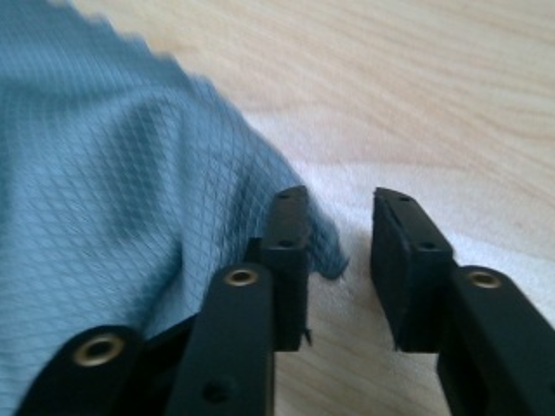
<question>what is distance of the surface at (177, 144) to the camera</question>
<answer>Around 9.6 cm.</answer>
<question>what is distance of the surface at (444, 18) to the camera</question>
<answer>Around 14.5 cm.</answer>
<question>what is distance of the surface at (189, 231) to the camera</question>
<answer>Around 9.5 cm.</answer>
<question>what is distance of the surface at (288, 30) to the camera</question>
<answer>Around 14.9 cm.</answer>
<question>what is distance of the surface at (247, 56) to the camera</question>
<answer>Around 14.5 cm.</answer>
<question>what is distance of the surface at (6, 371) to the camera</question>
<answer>Around 9.1 cm.</answer>
